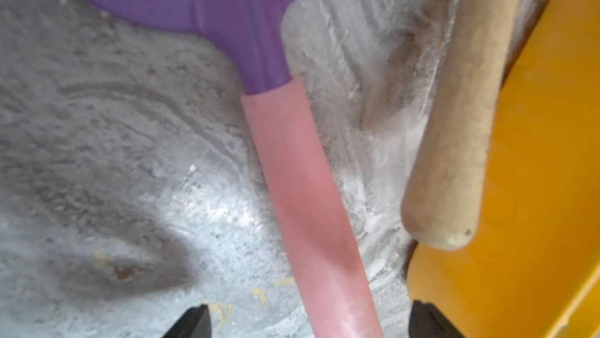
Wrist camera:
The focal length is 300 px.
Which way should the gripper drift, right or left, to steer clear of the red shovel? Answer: left
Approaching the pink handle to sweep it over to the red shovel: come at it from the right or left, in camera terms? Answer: left
